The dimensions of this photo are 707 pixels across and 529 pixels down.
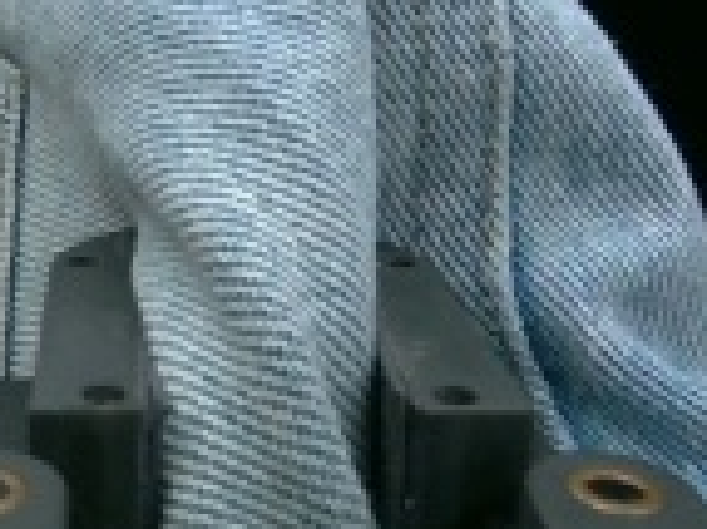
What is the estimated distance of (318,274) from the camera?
0.09m

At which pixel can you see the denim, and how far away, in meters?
(284, 96), 0.090 meters

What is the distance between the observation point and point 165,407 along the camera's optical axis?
0.268ft

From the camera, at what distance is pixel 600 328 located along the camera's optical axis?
105 millimetres

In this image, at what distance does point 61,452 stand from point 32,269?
0.03m

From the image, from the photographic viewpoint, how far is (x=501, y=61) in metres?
0.11

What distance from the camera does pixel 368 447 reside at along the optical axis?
0.285ft

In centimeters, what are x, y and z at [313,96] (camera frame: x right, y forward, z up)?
(-0.4, 9.1, 1.4)

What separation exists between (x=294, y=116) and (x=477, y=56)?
2.5cm

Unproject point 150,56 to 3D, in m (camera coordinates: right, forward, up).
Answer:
(-0.018, 0.092, 0.018)

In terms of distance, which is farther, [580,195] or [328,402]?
[580,195]

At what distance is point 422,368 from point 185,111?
2.9 centimetres

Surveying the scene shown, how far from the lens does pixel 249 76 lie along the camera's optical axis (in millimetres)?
90

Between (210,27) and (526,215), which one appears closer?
(210,27)

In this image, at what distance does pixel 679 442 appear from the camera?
0.341 ft

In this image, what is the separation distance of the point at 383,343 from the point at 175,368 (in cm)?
1.7

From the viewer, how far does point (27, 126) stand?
0.11 m
